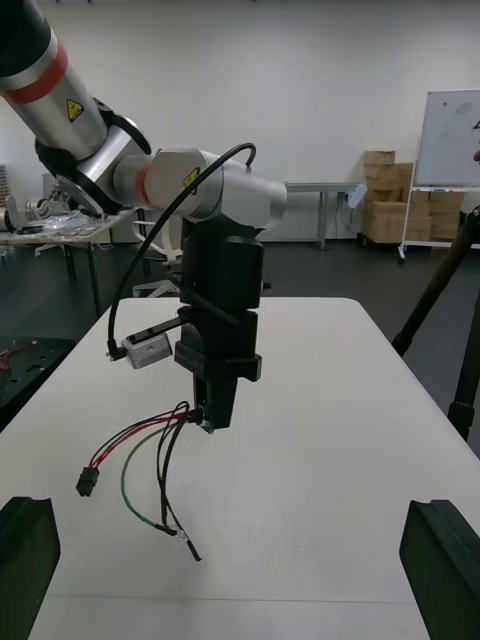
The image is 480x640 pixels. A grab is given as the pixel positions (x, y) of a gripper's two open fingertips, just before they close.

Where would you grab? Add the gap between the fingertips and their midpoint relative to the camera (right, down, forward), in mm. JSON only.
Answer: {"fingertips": [[74, 479], [105, 482]], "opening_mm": 42, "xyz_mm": [-190, 210, 513]}

